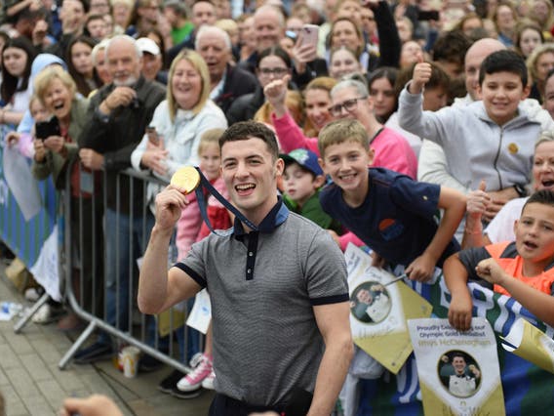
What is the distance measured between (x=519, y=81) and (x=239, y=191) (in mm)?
2429

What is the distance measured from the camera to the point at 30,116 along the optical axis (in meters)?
7.73

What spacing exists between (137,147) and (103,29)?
441 centimetres

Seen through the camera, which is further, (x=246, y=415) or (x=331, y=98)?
(x=331, y=98)

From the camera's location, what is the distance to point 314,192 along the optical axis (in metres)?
5.21

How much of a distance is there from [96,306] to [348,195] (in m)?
3.30

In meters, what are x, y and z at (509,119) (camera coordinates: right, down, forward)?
(1.43, -0.54, 5.05)

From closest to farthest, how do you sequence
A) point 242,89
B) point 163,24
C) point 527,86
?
point 527,86 → point 242,89 → point 163,24

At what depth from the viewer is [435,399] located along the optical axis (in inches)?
168

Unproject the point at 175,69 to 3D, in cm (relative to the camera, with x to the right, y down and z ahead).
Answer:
(-77, -104, 620)

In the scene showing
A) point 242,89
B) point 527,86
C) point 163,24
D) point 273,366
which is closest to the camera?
point 273,366

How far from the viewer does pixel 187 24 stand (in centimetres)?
1134

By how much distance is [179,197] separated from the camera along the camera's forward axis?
10.3ft

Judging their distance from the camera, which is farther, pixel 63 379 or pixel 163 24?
pixel 163 24

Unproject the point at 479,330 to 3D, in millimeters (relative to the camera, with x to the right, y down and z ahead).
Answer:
(1017, 615, 4139)

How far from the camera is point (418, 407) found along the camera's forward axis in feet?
14.6

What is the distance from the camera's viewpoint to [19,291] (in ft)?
26.4

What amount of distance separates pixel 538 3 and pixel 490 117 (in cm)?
749

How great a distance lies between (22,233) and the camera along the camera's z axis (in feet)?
25.9

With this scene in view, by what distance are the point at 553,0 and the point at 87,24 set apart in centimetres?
923

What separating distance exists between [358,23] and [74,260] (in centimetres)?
410

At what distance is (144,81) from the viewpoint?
22.5 feet

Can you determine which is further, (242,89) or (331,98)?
(242,89)
